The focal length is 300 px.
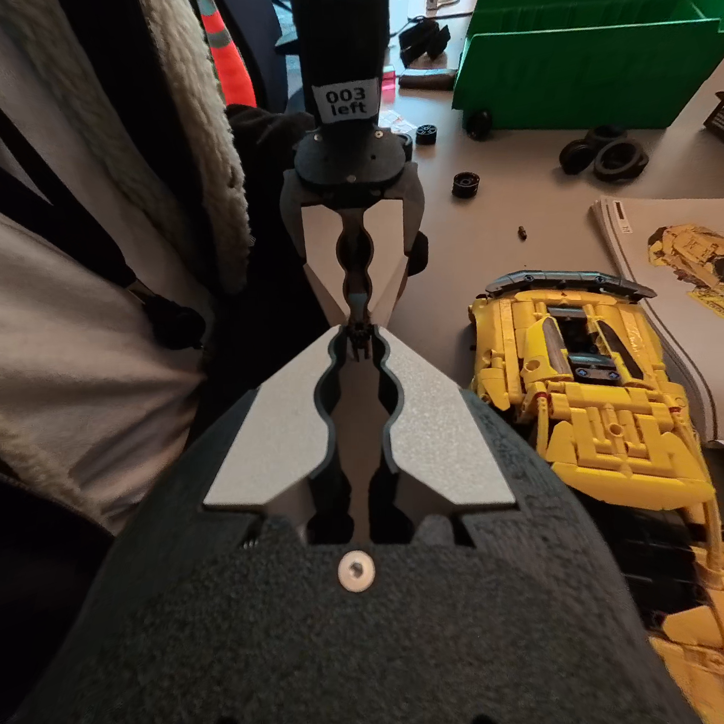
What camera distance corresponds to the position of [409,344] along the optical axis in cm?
27.6

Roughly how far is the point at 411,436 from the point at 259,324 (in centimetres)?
22.5

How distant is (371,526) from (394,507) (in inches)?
0.77

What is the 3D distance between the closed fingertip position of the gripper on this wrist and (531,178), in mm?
379

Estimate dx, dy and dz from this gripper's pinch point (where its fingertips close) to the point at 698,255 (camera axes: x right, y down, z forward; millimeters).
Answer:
(318, -85, 134)

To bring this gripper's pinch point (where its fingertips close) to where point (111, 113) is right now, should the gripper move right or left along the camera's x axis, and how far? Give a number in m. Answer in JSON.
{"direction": "left", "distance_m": 0.119}

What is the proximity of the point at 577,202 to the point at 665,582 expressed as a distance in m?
0.367

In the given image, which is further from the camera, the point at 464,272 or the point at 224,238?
the point at 464,272

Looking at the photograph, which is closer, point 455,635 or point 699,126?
point 455,635

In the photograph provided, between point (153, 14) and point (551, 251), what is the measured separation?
0.342 meters

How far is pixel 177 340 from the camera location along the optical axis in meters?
0.215

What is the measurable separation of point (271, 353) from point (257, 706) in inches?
9.18

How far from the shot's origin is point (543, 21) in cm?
46.9

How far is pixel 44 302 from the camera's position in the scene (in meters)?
0.138

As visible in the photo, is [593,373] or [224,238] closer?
[593,373]

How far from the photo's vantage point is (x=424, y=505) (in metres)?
0.067

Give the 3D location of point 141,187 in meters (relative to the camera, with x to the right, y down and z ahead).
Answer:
(-0.129, -0.101, 0.177)

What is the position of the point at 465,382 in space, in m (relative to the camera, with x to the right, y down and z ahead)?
(0.086, 0.017, 0.252)

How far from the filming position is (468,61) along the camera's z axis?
1.249ft

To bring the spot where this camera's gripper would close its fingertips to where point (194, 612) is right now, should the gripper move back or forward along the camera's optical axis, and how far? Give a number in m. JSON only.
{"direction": "back", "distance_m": 0.107}

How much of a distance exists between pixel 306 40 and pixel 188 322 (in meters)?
0.176

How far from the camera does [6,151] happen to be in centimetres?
12.4

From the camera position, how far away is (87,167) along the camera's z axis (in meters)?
0.154

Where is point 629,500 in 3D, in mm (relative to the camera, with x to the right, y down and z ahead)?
(125, 65, 142)

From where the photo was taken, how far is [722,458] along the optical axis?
0.668 ft

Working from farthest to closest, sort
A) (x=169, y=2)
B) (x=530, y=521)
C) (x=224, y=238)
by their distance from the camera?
(x=224, y=238) → (x=169, y=2) → (x=530, y=521)

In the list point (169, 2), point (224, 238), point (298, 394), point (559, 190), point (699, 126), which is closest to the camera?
point (298, 394)
